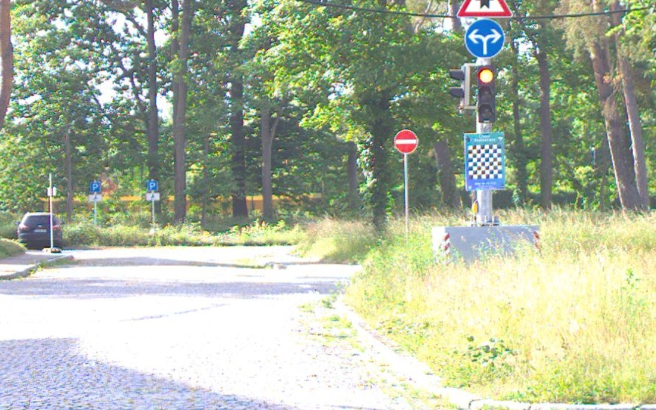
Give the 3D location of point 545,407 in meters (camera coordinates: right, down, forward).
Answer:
(1.64, 1.52, 19.31)

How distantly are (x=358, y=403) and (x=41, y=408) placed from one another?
248 cm

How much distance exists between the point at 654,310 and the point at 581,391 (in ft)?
12.8

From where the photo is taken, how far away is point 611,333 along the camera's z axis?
20.1 meters

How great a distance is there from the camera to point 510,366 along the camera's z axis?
21246 mm

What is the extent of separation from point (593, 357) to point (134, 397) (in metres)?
3.63

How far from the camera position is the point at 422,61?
65.4 meters

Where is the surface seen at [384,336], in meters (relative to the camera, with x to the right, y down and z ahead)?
(0.66, 1.54, 29.89)

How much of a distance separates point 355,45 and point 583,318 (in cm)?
4366

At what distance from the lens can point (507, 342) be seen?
21706 millimetres

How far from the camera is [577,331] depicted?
66.3ft

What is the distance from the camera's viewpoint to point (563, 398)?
63.2 feet

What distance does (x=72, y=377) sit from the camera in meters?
21.7

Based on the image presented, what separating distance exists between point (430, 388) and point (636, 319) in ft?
7.94

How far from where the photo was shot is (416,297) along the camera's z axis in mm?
29800

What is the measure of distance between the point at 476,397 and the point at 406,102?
48993 millimetres

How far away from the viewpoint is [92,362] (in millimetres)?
23857

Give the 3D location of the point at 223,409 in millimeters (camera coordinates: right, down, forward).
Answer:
(-752, 1476, 18433)
